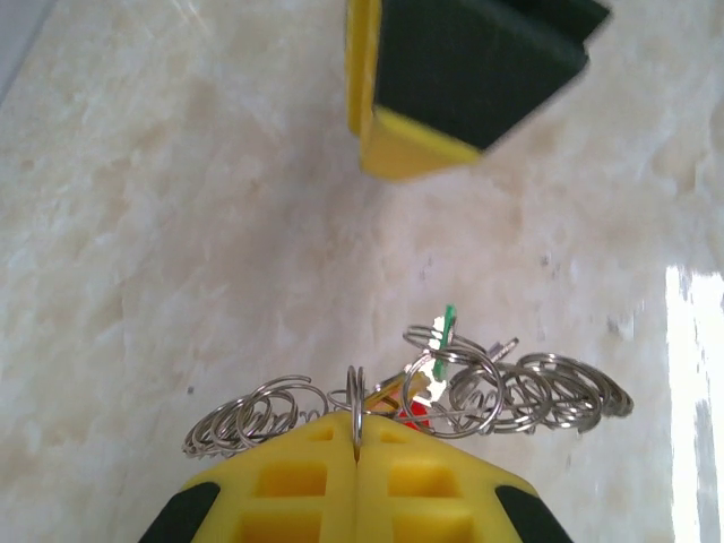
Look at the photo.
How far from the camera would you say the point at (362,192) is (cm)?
31.9 cm
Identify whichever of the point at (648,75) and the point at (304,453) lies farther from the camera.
the point at (648,75)
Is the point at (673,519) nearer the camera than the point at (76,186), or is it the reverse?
the point at (673,519)
